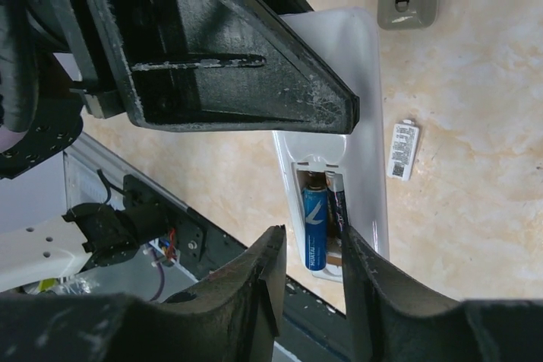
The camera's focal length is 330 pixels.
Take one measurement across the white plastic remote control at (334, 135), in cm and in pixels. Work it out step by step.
Actual size ≈ 4.5 cm
Edges: (274, 139), (383, 132)
Size in the image = √((383 - 274)² + (139 - 132)²) = 109 px
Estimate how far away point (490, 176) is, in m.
0.29
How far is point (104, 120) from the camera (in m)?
0.57
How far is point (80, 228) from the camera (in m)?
0.42
